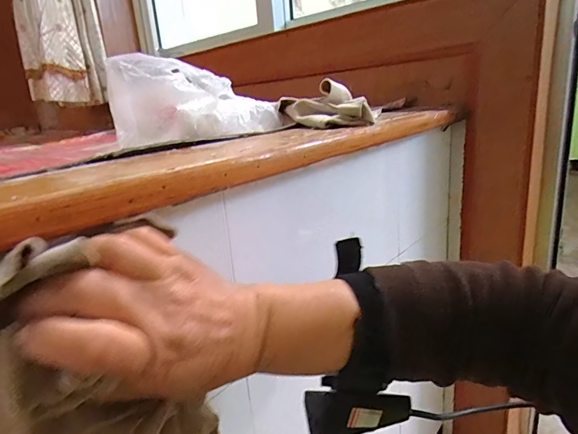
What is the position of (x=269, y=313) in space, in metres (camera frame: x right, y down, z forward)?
(-0.012, 0.059, 0.243)

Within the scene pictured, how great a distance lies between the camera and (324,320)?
0.807ft

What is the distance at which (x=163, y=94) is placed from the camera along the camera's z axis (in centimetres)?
43.0

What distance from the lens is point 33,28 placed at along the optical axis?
1253 millimetres

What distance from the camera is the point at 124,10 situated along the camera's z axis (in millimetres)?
1434

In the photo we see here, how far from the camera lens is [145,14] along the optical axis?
1461mm

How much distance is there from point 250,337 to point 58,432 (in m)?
0.106

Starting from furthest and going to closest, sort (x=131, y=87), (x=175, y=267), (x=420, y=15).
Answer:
(x=420, y=15) > (x=131, y=87) > (x=175, y=267)

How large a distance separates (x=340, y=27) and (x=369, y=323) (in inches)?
25.62

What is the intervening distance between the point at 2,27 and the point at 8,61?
165 millimetres

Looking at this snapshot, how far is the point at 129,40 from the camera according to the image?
1.469 meters

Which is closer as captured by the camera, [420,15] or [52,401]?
[52,401]

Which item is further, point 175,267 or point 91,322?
point 175,267

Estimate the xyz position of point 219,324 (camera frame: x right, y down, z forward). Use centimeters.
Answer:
(-3.9, 6.0, 22.4)

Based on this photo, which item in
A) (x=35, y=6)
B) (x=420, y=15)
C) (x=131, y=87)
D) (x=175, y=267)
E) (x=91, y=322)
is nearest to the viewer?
(x=91, y=322)

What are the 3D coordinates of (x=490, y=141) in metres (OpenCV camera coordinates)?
(0.335, -0.127, 0.662)

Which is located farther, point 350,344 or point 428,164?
point 428,164

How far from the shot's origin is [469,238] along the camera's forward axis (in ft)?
2.341

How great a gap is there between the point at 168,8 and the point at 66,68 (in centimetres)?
77.1

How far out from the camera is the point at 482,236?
0.707 meters

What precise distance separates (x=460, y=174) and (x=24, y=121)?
2.293m

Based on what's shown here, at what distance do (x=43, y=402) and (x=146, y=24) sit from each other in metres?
1.578

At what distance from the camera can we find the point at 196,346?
20.8cm
